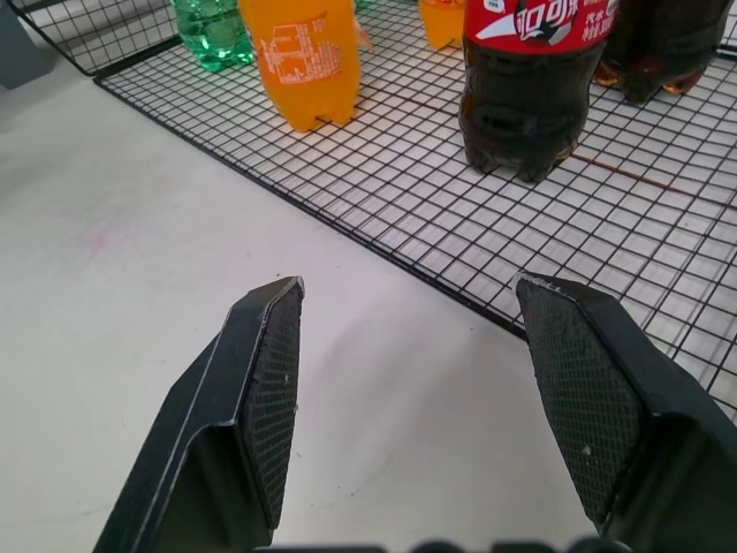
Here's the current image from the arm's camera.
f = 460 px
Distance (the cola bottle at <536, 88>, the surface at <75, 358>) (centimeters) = 24.5
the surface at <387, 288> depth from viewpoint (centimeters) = 21.5
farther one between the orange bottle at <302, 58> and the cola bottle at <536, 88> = orange bottle
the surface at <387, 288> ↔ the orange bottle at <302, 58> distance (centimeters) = 14.1
